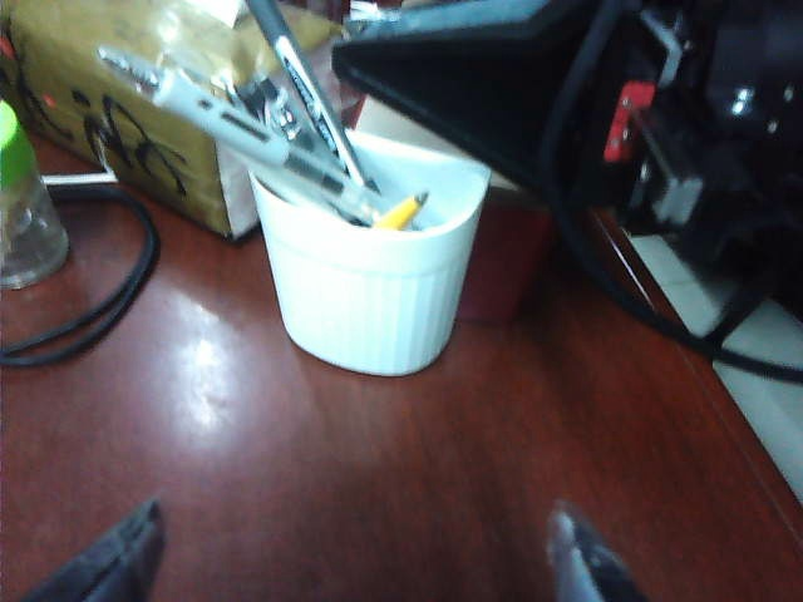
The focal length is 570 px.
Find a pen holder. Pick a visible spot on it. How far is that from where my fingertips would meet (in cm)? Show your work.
Where the fingertips would meet: at (356, 530), depth ≈ 9.5 cm
Pen holder: at (369, 297), depth ≈ 21.9 cm
Forward = object depth - fingertip depth = 21.9 - 9.5 = 12.4 cm
Right of the fingertips ≈ -0.7 cm
Down from the fingertips ≈ -4.0 cm
Distance = √(forward² + right² + down²) = √(12.4² + (-0.7)² + (-4.0)²) = 13.0 cm
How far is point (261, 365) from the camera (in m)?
0.268
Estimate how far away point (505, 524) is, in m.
0.232
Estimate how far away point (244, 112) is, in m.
0.189
